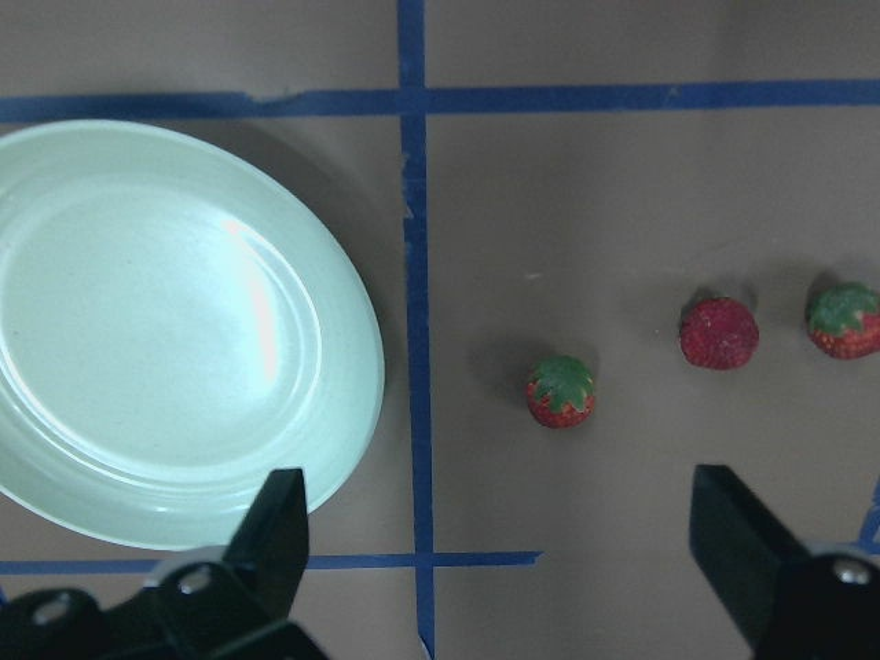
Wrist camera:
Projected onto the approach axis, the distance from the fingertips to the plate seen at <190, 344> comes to 123 millimeters.
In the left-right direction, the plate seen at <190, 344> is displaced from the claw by 128 millimeters left.
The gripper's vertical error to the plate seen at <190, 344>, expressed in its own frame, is 6 millimeters up.
